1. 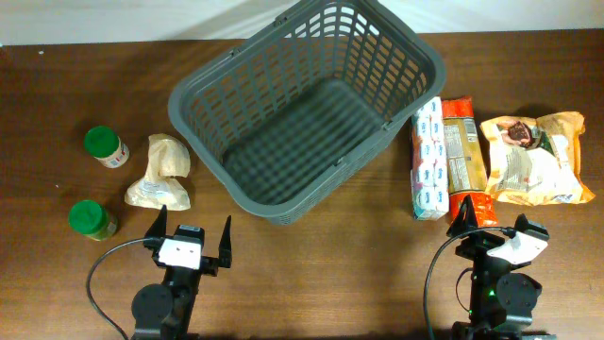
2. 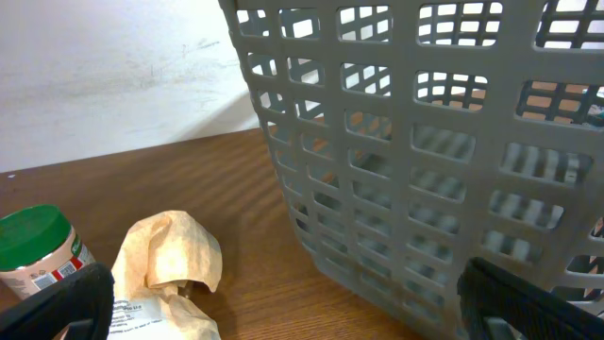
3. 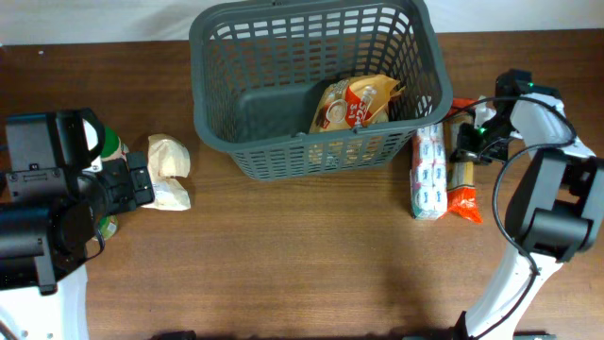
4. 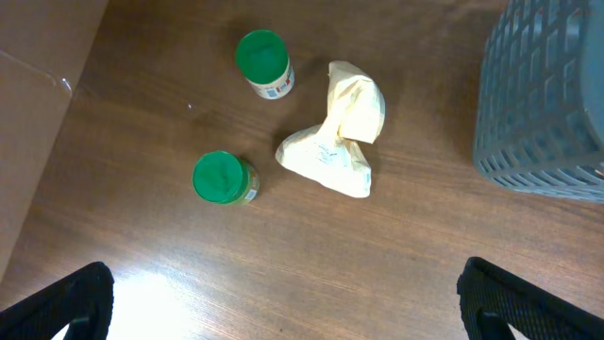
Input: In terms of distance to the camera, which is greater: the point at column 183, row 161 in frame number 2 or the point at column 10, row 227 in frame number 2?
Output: the point at column 183, row 161 in frame number 2
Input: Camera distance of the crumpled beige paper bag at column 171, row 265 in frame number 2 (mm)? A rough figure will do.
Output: 264 mm
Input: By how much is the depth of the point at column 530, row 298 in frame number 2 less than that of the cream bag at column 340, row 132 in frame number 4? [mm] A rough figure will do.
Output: 330 mm
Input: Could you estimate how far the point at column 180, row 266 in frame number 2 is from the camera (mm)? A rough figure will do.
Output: 265 mm
